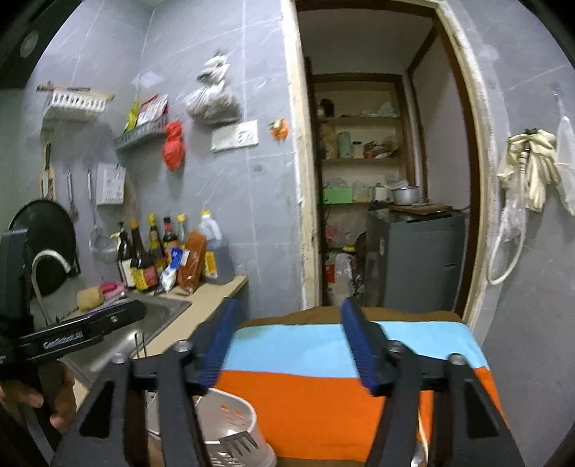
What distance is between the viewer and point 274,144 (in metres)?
0.704

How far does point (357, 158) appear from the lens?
1.828 metres

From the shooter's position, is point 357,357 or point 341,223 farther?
point 341,223

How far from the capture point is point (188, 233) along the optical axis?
82.6cm

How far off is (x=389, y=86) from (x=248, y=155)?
5.832 feet

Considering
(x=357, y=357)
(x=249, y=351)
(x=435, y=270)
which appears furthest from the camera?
(x=435, y=270)

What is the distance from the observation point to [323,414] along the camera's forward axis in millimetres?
243

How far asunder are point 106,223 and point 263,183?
0.658 meters

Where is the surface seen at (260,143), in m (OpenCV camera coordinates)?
(-0.091, -0.299, 0.711)

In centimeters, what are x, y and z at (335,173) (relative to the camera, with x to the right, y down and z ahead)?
(43.3, -54.4, 197.5)

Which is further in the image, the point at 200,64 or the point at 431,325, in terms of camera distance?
the point at 200,64

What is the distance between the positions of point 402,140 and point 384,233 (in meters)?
1.161

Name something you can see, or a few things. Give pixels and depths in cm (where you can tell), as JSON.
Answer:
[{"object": "holder", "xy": [230, 427], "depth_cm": 20.1}, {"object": "dark slotted spatula", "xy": [239, 443]}]

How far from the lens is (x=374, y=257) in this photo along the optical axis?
4.352 ft

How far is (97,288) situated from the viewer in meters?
0.560

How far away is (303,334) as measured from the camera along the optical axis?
43.3cm

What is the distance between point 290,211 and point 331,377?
534 mm

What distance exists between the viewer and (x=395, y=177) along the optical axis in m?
1.877
